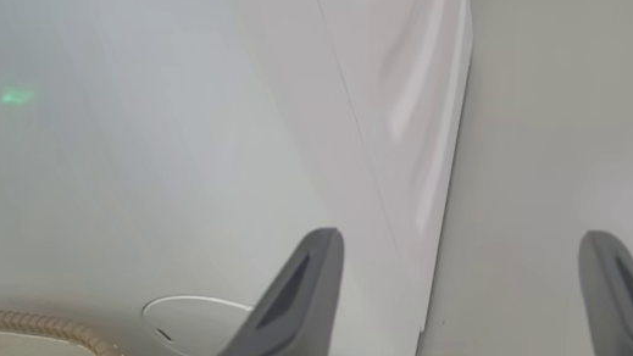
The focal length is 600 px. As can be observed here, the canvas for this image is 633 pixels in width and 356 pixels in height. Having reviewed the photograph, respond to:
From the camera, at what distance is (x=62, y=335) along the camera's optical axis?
15.14 inches

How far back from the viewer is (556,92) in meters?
0.61

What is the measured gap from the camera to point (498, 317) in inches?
17.77

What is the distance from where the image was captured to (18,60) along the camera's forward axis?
0.852 ft

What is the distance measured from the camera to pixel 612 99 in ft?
1.92

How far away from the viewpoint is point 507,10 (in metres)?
0.75

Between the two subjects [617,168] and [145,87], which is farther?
[617,168]

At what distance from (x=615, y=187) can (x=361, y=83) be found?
1.042 ft

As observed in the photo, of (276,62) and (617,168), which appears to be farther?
(617,168)

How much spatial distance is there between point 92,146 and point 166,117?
47 mm

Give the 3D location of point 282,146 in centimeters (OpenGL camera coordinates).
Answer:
(-1.3, 1.3, -25.7)

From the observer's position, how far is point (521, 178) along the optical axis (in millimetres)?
546

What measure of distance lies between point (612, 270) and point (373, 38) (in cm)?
25.8

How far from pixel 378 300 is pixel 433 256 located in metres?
0.15

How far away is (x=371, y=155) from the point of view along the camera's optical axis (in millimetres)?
326

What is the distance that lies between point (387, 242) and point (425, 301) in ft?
0.38

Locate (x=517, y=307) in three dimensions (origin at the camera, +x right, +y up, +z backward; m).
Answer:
(0.157, -0.103, -0.452)

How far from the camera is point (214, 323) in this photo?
39.4cm

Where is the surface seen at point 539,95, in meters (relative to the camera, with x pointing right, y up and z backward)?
(0.238, 0.090, -0.620)

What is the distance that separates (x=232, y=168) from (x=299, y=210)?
36mm
